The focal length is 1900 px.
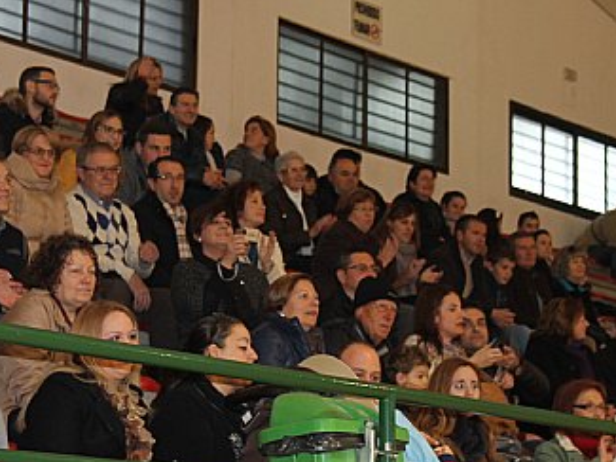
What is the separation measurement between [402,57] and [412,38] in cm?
22

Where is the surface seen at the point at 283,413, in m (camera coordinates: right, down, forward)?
(-0.07, 0.52, 5.39)

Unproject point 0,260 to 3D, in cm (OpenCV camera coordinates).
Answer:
(-139, 13, 856)

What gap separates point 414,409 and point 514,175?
1038cm

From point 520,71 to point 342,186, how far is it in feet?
16.2

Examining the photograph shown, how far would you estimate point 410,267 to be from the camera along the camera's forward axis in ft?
41.3

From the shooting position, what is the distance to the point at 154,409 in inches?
247

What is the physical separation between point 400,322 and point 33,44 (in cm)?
327

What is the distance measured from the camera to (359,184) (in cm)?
1327

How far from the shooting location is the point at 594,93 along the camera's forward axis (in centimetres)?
1901

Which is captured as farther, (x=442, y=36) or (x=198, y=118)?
(x=442, y=36)

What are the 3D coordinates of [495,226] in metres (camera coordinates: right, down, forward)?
(1.44, -0.04, 14.70)

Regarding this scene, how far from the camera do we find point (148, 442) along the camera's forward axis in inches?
245

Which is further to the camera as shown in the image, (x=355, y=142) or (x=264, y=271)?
(x=355, y=142)

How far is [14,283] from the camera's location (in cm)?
834

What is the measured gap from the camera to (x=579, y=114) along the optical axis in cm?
1880

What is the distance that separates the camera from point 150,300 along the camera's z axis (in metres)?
9.77

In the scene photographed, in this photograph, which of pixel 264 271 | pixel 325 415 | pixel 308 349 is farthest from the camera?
pixel 264 271

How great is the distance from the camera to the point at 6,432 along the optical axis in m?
6.62

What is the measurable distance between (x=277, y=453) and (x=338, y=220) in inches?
275

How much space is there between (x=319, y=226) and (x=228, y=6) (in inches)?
102

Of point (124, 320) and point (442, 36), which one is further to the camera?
point (442, 36)

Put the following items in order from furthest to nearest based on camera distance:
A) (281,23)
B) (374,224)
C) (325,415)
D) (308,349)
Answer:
1. (281,23)
2. (374,224)
3. (308,349)
4. (325,415)
